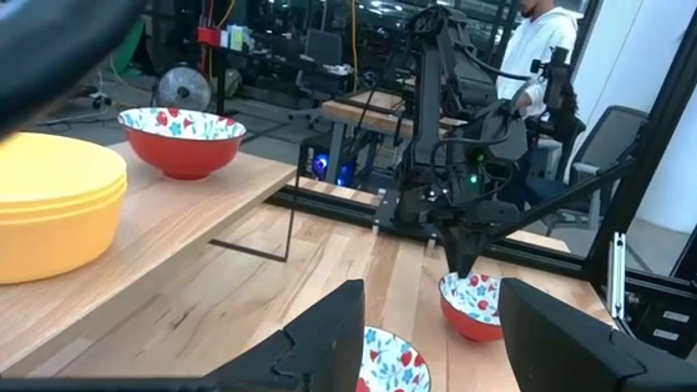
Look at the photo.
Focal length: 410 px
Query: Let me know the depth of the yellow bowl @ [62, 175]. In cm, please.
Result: 25.0 centimeters from the camera.
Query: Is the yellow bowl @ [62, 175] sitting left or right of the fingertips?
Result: Confirmed: left.
